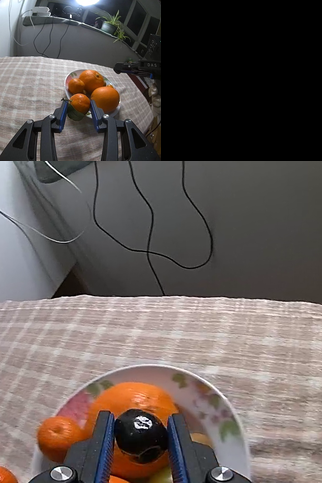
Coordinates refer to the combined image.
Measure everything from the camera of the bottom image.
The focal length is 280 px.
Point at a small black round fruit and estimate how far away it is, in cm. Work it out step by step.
Pixel: (140, 435)
Opposite edges: (120, 415), (160, 455)
Size in the image = sqrt((160 - 120)^2 + (455 - 415)^2) = 57 px
Physical size ≈ 2.5 cm
Distance from the camera = focal length * physical size / size in the image = 280 * 2.5 / 57 = 12.3 cm
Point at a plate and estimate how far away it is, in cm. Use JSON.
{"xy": [231, 426], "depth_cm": 18.2}
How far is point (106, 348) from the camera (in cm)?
31.8
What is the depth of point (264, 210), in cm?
43.1
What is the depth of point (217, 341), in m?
0.267
